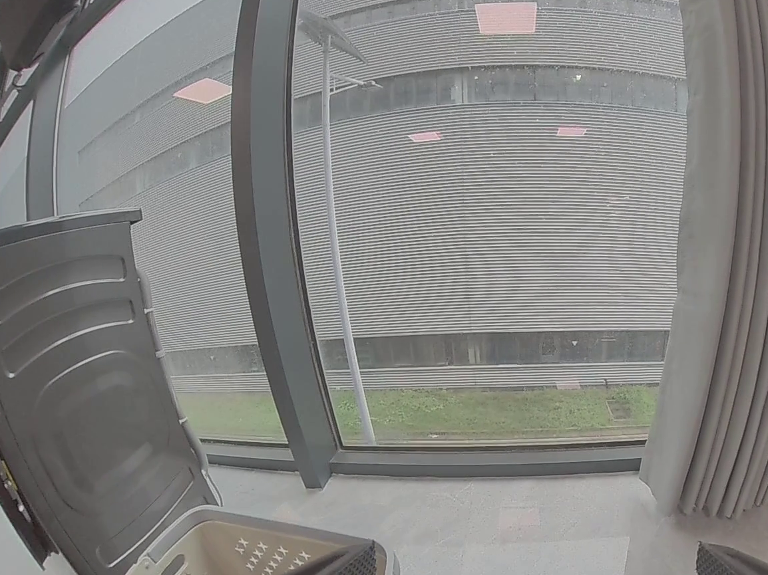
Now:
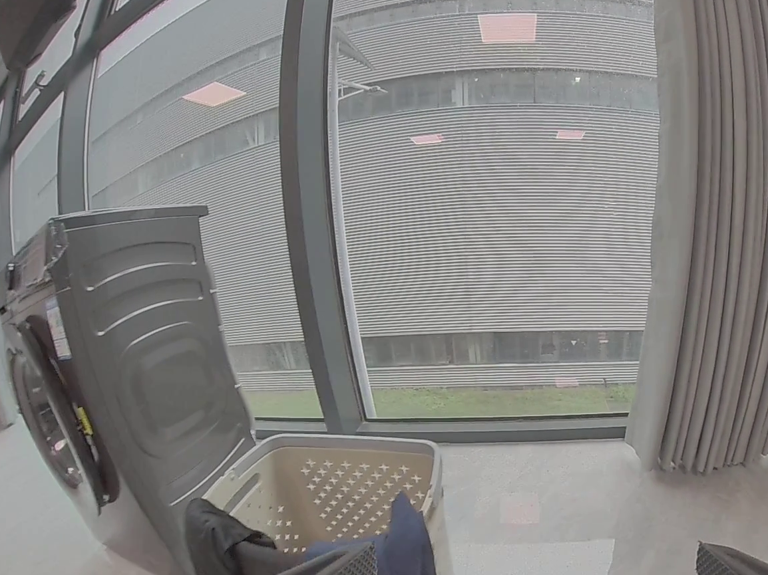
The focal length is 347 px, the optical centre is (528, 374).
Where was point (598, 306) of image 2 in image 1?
[609, 318]
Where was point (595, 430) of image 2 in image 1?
[606, 462]
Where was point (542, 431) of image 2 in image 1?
[543, 463]
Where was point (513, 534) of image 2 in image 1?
out of view
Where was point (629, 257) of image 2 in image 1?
[647, 259]
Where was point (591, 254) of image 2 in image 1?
[601, 255]
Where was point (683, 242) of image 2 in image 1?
[722, 242]
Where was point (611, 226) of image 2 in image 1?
[625, 221]
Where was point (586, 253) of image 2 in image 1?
[595, 254]
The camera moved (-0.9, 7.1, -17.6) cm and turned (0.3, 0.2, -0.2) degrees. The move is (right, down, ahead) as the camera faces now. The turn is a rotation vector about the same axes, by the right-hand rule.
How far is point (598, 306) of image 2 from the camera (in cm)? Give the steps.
In image 1: (609, 318)
Lens distortion: small
Corrected for the turn = (609, 318) rotated by (-0.3, -0.2, 0.2) degrees = (608, 320)
Parallax in y = 320 − 306 = 14 px
Pixels from centre = 320 − 374 = -54 px
Depth = (focal length × move down − pixels from centre × move ahead) / parallax = (347 × 7.1 − (-54) × (-17.6)) / 14 = (2463.7 − 950.4) / 14 = 1513.3 / 14 = 108.1 cm
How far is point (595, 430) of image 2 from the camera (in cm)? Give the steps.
In image 1: (606, 462)
Lens distortion: small
Corrected for the turn = (606, 462) rotated by (-0.3, -0.2, 0.2) degrees = (605, 464)
Parallax in y = 464 − 430 = 34 px
Pixels from centre = 464 − 374 = 90 px
Depth = (focal length × move down − pixels from centre × move ahead) / parallax = (347 × 7.1 − 90 × (-17.6)) / 34 = (2463.7 − (-1584)) / 34 = 4047.7 / 34 = 119.0 cm
